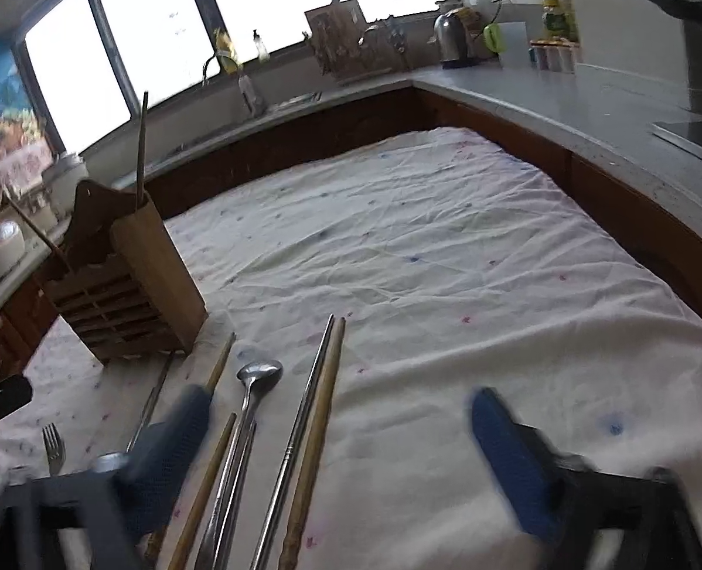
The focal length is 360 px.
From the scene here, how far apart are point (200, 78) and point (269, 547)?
2.132 m

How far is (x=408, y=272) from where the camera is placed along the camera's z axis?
307 mm

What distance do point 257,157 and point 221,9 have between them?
1068 millimetres

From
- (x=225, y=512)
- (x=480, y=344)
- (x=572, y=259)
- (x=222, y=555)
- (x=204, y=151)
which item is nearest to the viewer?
(x=222, y=555)

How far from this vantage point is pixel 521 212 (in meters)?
0.328

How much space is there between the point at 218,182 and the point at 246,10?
1.074 meters

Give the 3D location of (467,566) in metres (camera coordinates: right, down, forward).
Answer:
(0.053, 0.125, 0.118)

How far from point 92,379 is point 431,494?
0.362m

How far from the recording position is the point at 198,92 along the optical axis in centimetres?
158.6

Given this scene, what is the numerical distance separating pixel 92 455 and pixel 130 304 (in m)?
0.142

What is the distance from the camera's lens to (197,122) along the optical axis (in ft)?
5.489

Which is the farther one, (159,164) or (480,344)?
(159,164)

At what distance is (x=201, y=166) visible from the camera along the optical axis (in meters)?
1.254

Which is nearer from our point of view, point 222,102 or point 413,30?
point 413,30

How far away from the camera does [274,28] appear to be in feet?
4.987

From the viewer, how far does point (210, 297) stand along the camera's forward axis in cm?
37.2

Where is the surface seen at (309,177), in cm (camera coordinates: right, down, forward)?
(-6.7, -17.8, 57.3)

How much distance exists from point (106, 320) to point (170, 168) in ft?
3.822

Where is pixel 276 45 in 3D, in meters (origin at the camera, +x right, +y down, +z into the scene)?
(-0.381, -1.265, 1.567)

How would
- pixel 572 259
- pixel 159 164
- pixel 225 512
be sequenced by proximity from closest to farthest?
pixel 225 512 → pixel 572 259 → pixel 159 164

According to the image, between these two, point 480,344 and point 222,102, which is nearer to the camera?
point 480,344

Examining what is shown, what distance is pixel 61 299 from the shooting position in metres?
0.278

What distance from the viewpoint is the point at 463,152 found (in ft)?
1.619
